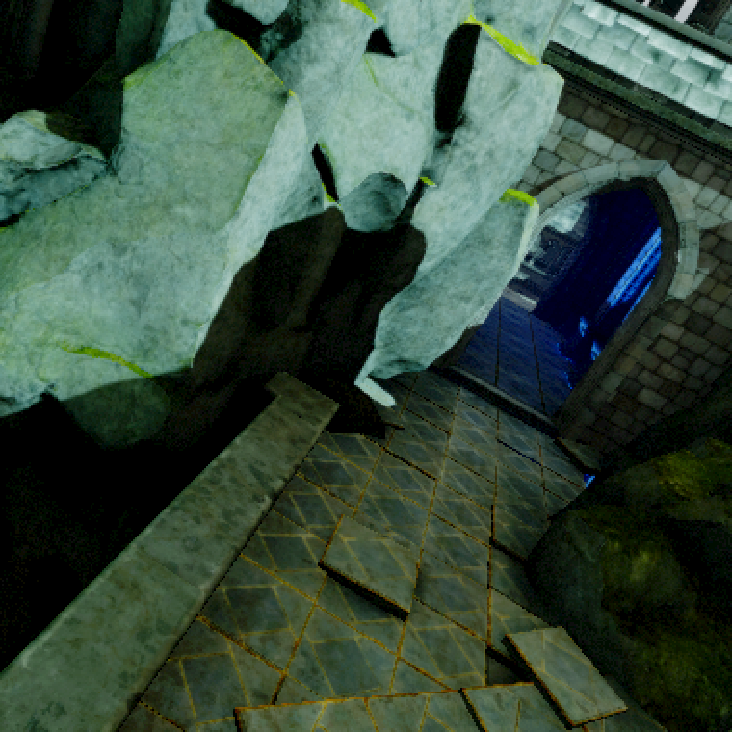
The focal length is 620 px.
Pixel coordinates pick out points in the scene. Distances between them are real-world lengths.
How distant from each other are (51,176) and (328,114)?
318cm

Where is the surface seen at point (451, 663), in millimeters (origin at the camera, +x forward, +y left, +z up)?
(6286, -826, -2999)

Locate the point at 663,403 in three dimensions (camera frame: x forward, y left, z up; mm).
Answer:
(13119, -5871, -770)

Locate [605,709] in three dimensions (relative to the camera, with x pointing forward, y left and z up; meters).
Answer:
(6.56, -2.41, -3.52)

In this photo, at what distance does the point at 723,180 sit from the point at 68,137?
10.9 meters

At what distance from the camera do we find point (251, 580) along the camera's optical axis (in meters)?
5.82

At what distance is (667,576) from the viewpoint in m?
7.94

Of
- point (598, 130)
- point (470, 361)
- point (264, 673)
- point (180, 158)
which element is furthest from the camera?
point (470, 361)

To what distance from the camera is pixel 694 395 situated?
12967mm

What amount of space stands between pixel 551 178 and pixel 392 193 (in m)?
5.07

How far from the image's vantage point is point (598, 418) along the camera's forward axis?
1347 cm

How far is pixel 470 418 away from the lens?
1232 cm

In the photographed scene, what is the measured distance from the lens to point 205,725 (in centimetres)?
441

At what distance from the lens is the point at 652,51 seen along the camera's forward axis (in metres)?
11.6

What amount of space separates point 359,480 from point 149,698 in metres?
4.33

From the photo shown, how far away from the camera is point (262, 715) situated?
4.65m

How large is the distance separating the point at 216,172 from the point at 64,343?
246 centimetres

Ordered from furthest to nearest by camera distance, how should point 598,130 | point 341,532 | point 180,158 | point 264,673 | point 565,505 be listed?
1. point 598,130
2. point 565,505
3. point 341,532
4. point 180,158
5. point 264,673

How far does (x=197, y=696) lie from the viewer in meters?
4.57

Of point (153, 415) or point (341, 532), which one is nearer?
point (153, 415)

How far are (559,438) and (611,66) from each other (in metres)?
6.96

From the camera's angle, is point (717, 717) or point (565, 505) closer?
point (717, 717)

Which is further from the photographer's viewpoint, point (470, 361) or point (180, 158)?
point (470, 361)
